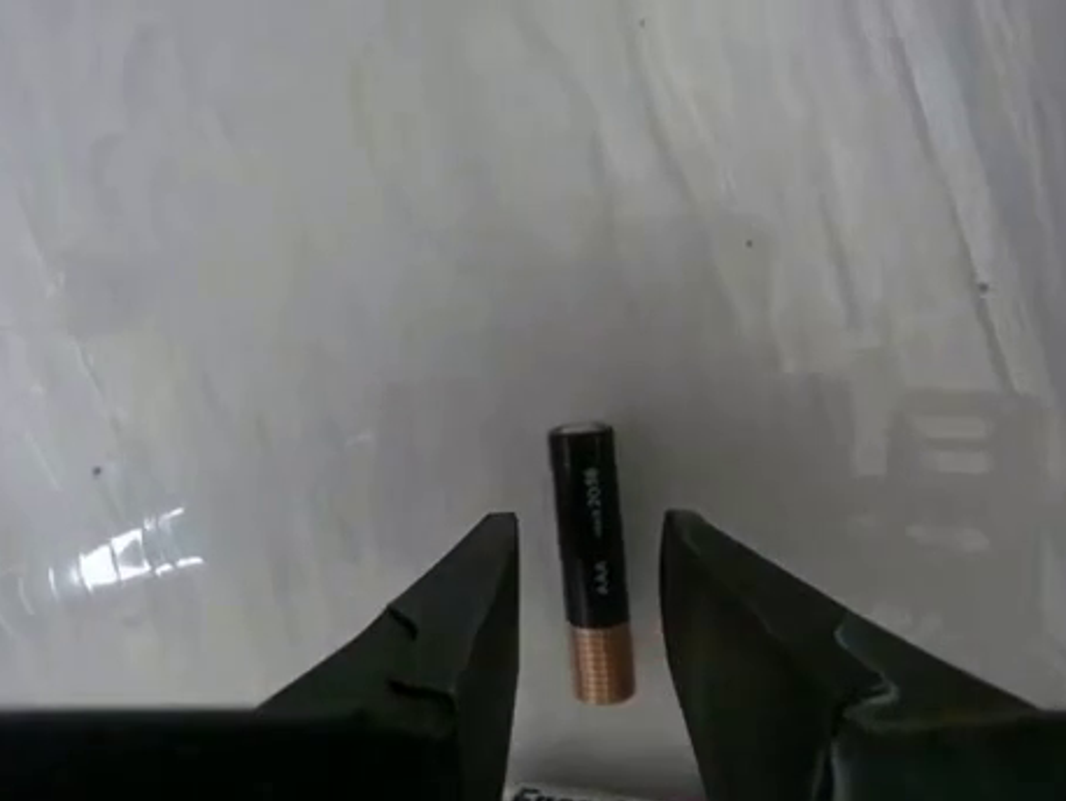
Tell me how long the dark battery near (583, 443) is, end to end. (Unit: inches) 1.7 inches
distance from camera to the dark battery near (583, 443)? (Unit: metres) 0.110 metres
